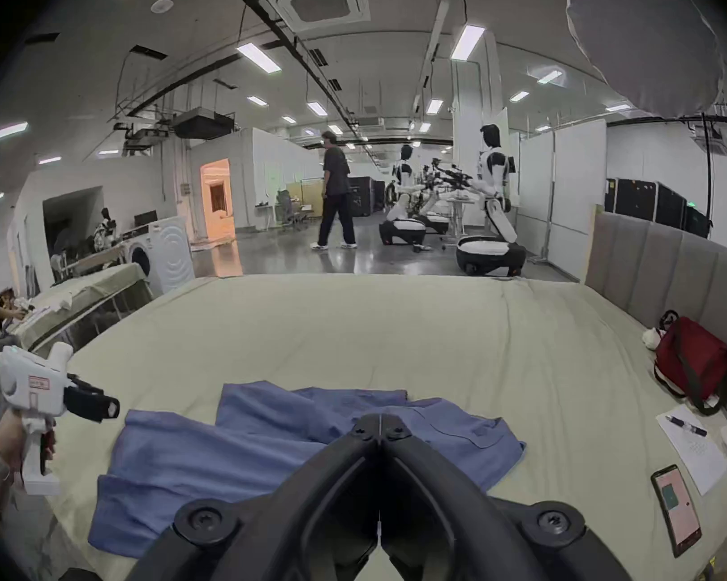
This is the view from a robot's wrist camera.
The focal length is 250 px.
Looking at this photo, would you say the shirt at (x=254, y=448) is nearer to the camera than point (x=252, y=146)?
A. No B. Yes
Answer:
B
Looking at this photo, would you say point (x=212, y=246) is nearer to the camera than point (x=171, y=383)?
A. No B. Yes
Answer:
A
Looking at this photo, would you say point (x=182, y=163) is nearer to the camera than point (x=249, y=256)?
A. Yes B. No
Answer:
B
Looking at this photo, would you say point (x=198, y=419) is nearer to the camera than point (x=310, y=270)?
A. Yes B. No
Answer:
A
